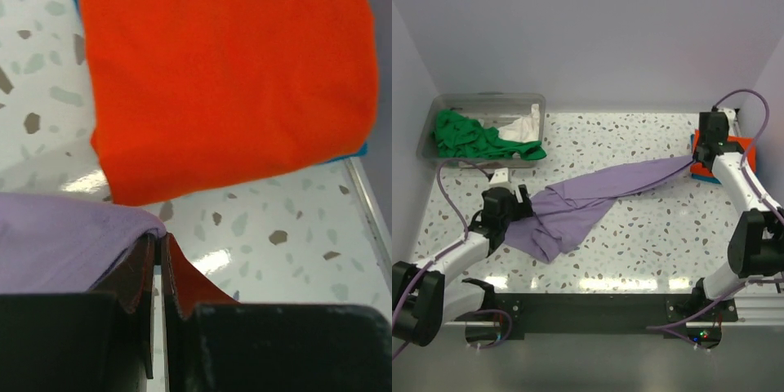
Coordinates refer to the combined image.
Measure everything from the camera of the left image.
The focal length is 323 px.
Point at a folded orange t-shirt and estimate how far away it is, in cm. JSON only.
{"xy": [228, 90], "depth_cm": 22.9}
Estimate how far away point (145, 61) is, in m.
0.239
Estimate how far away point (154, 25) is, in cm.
24.1
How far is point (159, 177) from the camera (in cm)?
23.3
